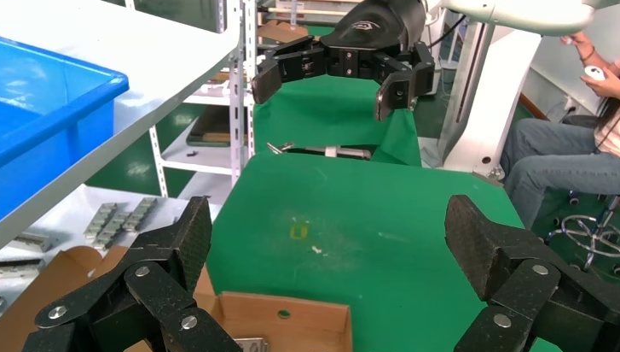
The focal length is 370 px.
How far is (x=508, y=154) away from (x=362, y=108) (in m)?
1.08

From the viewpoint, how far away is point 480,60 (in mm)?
1684

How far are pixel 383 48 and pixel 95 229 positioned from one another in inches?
29.28

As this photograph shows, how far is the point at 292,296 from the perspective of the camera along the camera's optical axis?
0.56m

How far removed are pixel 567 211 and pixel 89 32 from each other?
2433 mm

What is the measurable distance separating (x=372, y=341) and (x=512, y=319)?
0.46 m

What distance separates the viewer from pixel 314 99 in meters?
1.34

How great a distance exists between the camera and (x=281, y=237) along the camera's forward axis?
66.1 centimetres

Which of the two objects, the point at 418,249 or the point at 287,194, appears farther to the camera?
the point at 287,194

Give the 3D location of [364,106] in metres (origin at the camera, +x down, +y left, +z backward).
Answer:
(-0.252, -0.197, -1.353)

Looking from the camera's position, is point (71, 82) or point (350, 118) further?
point (350, 118)

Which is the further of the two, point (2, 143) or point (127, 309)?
point (2, 143)

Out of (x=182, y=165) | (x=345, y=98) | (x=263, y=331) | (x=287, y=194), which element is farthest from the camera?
(x=182, y=165)

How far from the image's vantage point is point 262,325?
20.07 inches

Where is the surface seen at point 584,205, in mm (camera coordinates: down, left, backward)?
(174, -1622, -2206)

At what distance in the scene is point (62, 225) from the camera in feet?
2.65

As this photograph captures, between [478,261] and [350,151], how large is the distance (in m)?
1.41

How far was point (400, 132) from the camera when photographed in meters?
1.34

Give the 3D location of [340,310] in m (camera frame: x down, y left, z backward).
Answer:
(0.179, -0.041, -0.491)

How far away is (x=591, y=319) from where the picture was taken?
0.10m

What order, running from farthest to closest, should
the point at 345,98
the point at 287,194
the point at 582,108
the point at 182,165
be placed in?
the point at 582,108 > the point at 182,165 > the point at 345,98 > the point at 287,194

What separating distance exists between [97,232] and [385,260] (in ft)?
2.00

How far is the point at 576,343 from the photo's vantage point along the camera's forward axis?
100 mm
